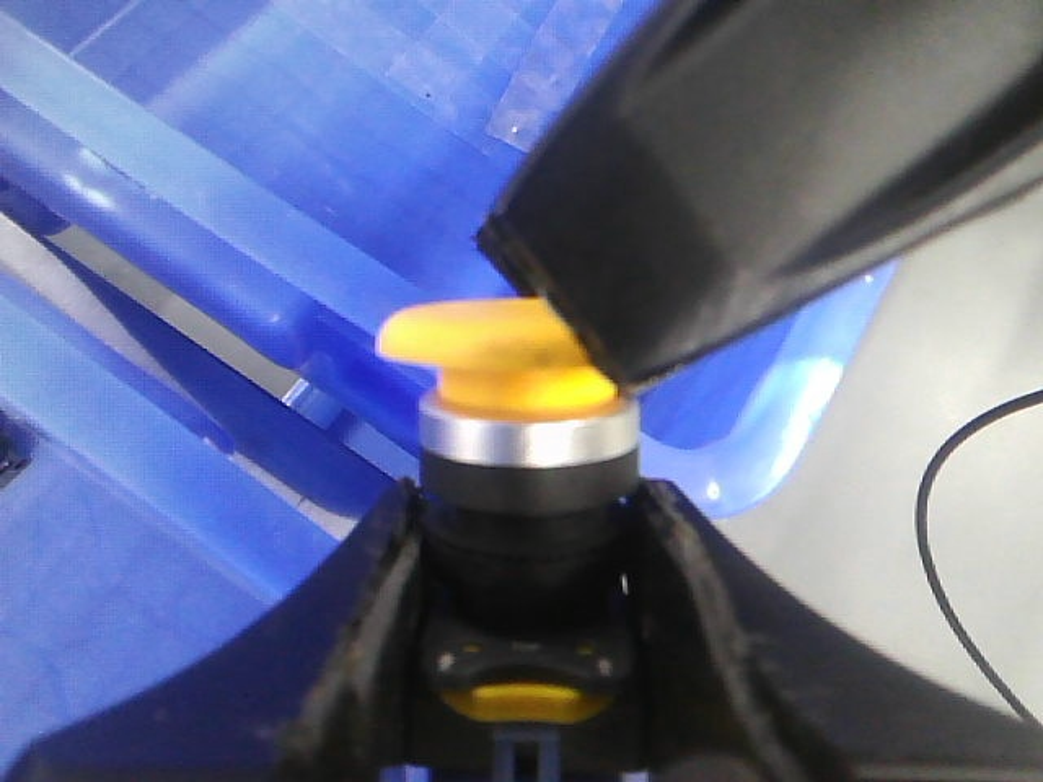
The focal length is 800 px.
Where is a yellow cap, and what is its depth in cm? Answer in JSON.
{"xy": [509, 357], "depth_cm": 9.8}
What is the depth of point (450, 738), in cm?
10.1
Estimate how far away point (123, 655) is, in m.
0.284
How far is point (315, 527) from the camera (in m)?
0.160
